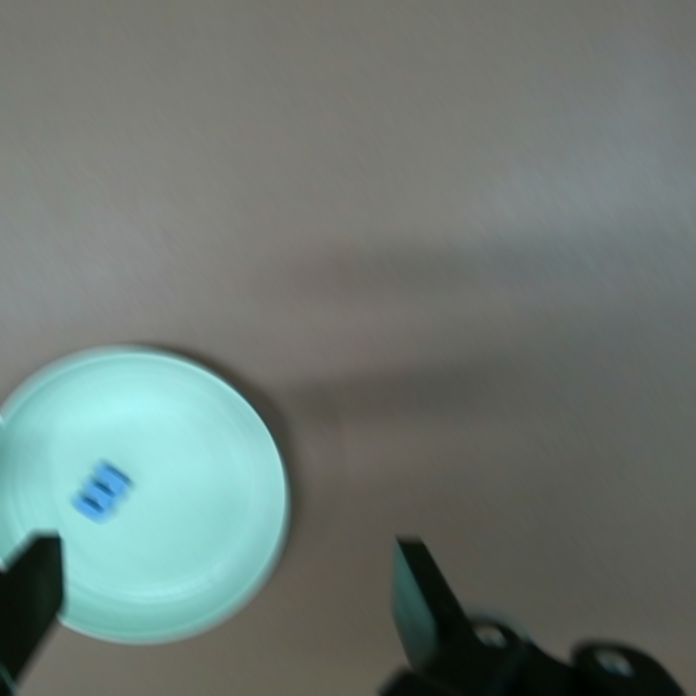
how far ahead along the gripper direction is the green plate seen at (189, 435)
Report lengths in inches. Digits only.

8.4

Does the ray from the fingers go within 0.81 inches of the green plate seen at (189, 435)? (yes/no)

No.

